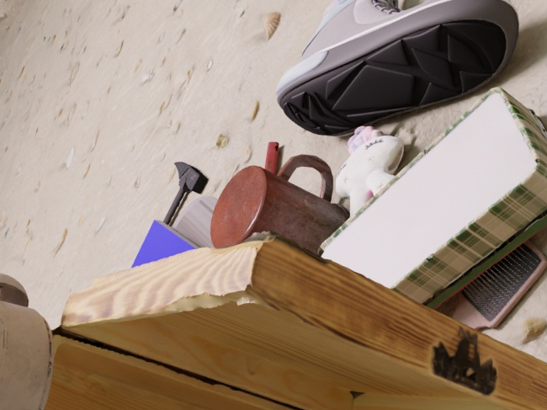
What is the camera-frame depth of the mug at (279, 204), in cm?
73.6
